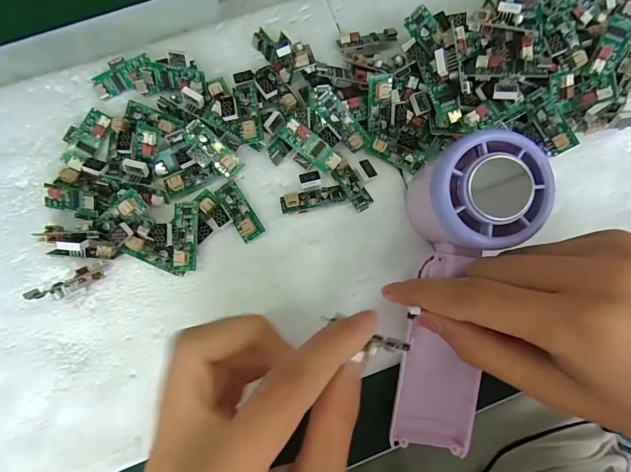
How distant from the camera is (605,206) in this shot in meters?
0.223

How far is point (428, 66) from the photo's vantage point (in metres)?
0.205

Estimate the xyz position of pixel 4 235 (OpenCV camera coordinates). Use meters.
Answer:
(-0.186, -0.001, 0.214)

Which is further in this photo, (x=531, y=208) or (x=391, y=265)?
(x=391, y=265)

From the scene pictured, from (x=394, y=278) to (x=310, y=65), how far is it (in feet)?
0.448

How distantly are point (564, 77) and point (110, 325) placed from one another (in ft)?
0.975

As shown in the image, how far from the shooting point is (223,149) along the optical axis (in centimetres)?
21.6

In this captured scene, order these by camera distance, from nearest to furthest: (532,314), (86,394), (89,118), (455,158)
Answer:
(532,314) → (455,158) → (86,394) → (89,118)

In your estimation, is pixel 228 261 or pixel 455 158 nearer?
pixel 455 158

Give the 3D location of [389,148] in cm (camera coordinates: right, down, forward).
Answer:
(4.6, -5.4, 22.0)

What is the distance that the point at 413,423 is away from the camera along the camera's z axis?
0.193 meters

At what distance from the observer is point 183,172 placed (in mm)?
216

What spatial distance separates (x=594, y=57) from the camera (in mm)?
203

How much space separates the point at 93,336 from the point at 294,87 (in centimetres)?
19.3

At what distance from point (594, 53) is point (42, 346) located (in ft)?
1.166

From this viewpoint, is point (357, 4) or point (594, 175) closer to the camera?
point (594, 175)

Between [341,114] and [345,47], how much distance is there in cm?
5.6

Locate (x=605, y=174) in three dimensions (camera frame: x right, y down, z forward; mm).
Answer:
(186, -40, 229)

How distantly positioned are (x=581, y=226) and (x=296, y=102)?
19.2 cm

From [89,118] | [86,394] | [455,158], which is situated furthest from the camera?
[89,118]

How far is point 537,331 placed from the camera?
0.138 metres

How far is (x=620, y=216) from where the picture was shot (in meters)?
0.220

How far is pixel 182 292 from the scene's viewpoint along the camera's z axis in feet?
0.683
